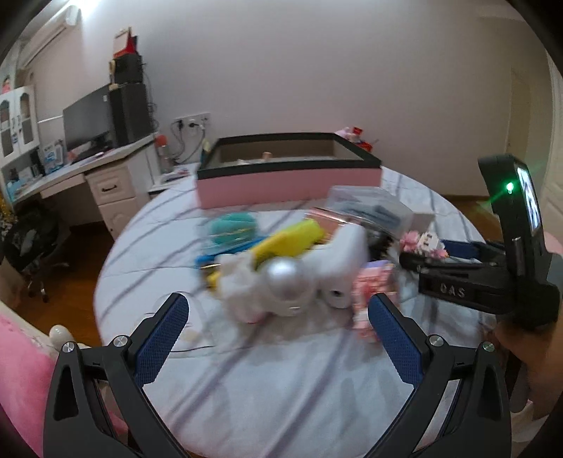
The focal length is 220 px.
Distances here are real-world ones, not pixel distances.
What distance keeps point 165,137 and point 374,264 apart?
1.44 meters

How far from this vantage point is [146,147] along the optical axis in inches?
41.02

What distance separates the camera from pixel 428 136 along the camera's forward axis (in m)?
1.41

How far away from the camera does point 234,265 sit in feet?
0.46

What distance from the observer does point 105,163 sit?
2.643 feet

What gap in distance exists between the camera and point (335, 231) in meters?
0.18

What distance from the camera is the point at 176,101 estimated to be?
1.12 meters

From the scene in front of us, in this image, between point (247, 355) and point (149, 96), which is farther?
point (149, 96)

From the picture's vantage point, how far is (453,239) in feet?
0.70

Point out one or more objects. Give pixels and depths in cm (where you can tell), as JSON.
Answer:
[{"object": "monitor", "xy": [88, 123]}, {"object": "silver ball", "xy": [285, 281], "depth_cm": 14.3}]

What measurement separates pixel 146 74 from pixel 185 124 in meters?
0.50

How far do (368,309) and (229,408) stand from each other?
0.10 m

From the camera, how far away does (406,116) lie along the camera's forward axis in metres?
1.32

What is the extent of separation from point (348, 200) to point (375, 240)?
0.05 meters

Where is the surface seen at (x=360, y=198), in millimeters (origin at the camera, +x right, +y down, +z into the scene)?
(82, -32, 196)

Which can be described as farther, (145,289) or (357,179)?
(357,179)

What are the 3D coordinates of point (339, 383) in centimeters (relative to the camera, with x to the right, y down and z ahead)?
(3.9, 9.4, 10.7)
